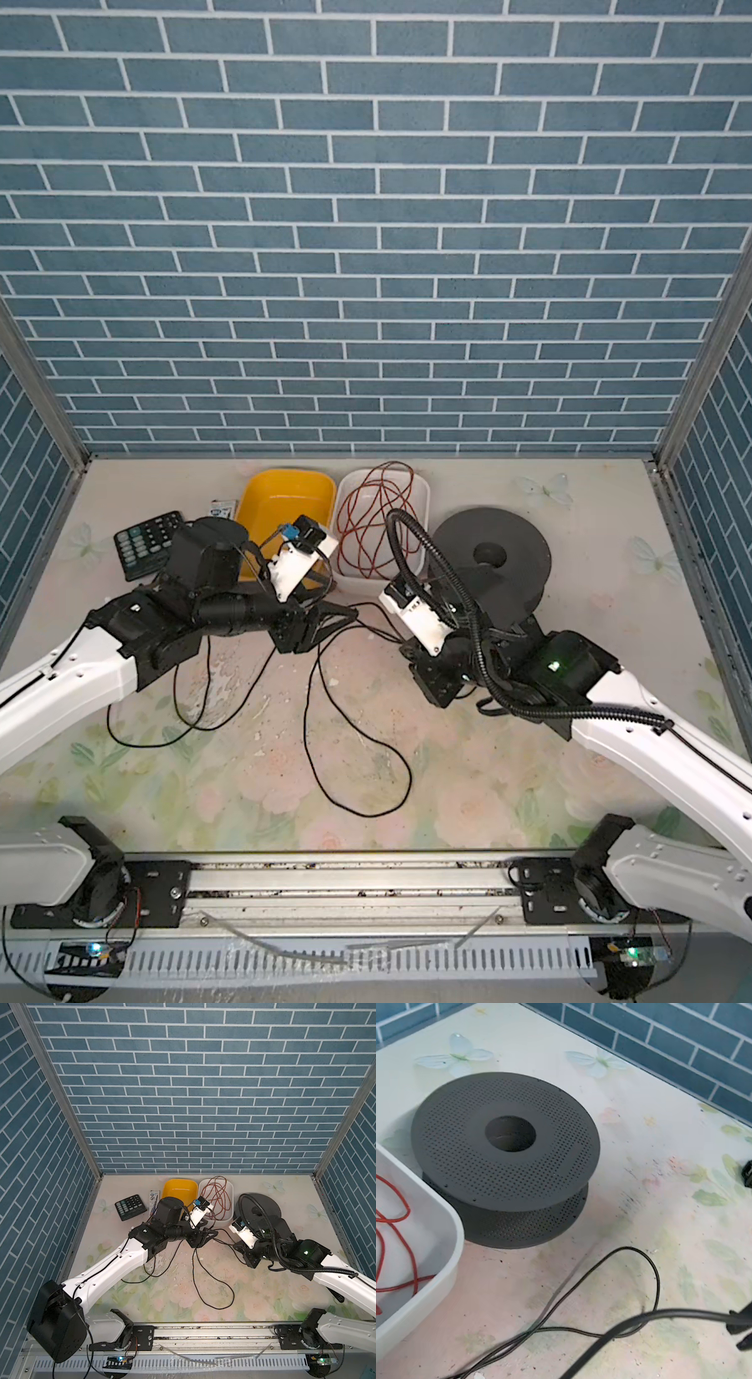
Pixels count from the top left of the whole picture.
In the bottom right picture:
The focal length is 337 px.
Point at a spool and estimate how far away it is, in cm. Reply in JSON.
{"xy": [464, 1154], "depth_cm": 34.1}
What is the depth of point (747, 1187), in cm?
49.6
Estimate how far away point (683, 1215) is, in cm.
44.3
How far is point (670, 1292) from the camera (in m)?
0.378
